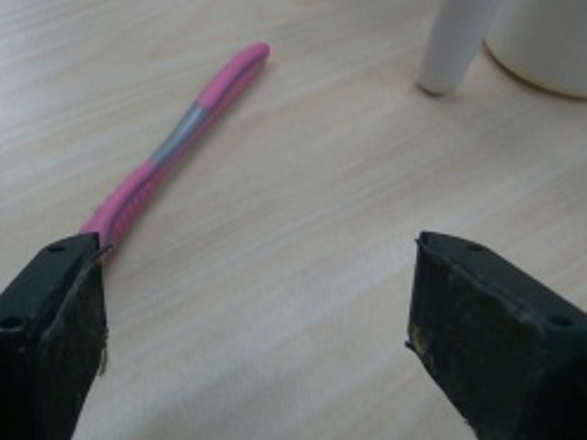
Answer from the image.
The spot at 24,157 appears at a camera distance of 17.0 centimetres.
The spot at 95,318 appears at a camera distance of 8.9 centimetres.
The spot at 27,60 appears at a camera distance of 20.1 centimetres.
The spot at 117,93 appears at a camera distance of 19.5 centimetres.
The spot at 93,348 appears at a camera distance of 8.7 centimetres.
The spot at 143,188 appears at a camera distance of 16.4 centimetres.
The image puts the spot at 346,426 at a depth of 13.3 centimetres.
